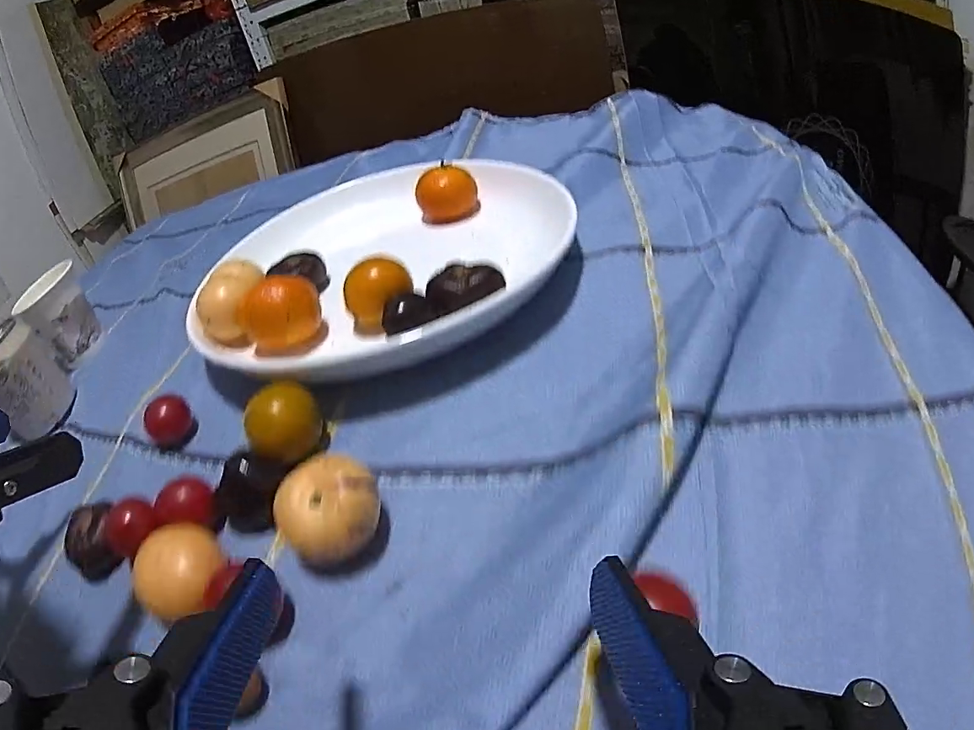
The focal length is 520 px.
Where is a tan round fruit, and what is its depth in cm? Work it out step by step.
Position in the image: (327, 504)
Edges: (288, 544), (370, 472)
Span in the image = √((370 - 288)² + (544 - 472)²) = 109 px
Real span ≈ 4.1 cm
Distance from the camera = focal length × real span / span in the image = 520 × 4.1 / 109 = 19.6 cm
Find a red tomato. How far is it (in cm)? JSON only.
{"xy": [130, 519], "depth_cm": 20.4}
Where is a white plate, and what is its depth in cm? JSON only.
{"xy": [523, 227], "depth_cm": 32.2}
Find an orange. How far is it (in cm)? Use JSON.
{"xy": [448, 193], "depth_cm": 34.0}
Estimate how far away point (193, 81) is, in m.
1.176
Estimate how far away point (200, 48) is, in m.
1.098
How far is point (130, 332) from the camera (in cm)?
40.2
